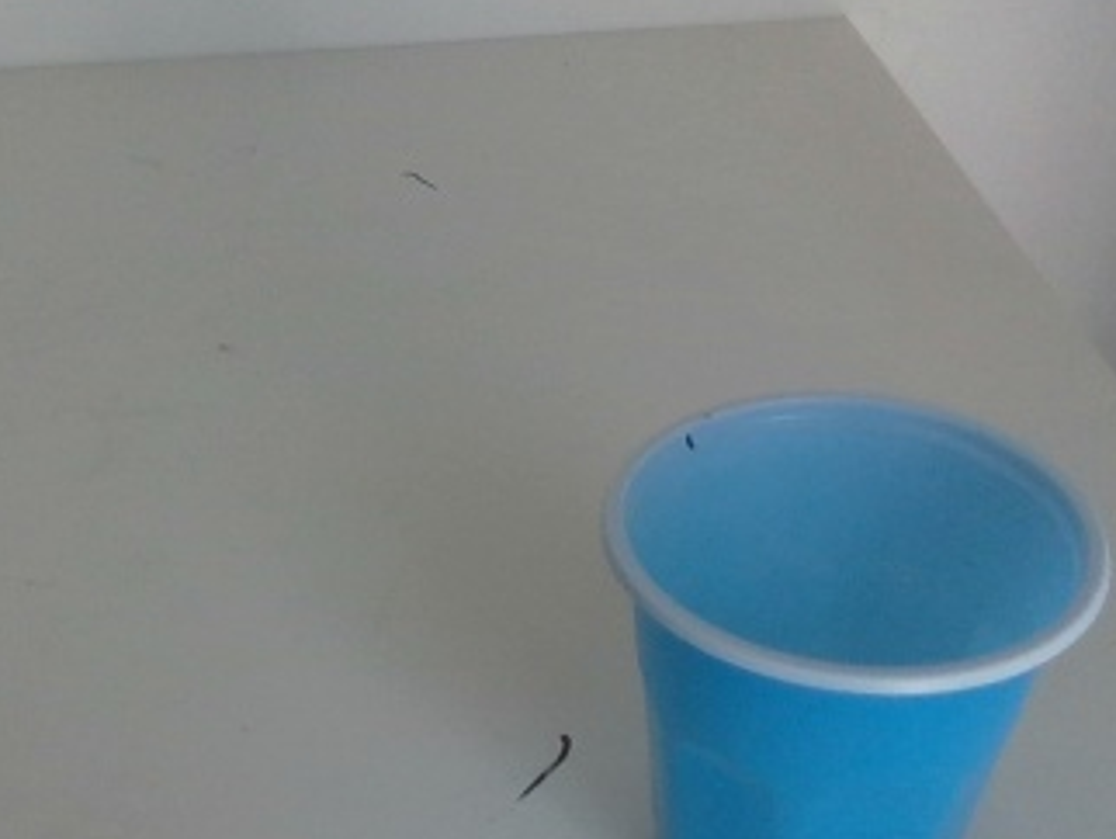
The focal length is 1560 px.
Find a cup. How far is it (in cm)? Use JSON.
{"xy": [857, 556], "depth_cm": 26.4}
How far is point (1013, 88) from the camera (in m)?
0.621
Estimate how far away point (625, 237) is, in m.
0.469
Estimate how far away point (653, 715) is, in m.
0.247
